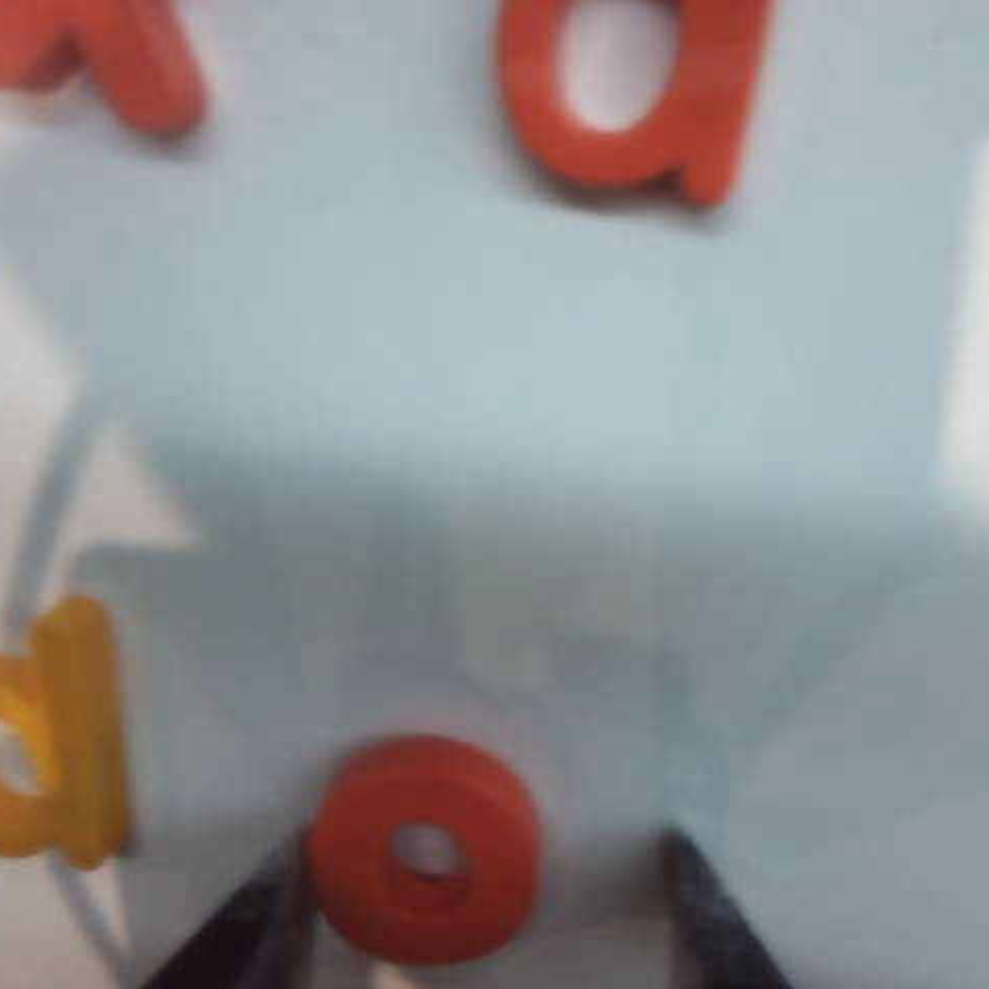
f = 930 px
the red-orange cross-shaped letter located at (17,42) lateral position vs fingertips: Left 3.8 cm.
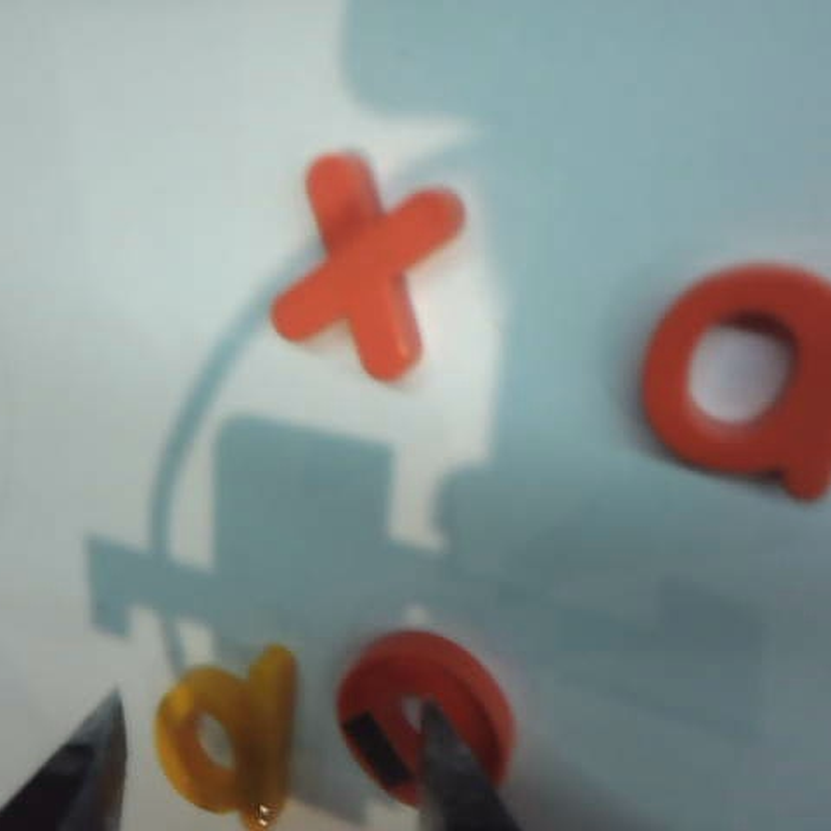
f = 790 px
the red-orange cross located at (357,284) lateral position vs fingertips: Right 1.0 cm.
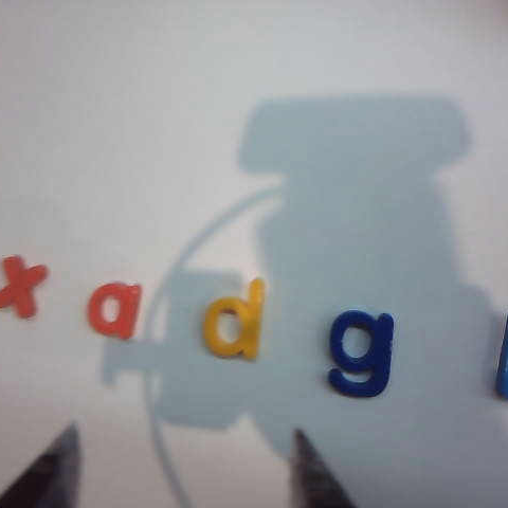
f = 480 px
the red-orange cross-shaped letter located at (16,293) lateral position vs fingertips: Left 8.8 cm.
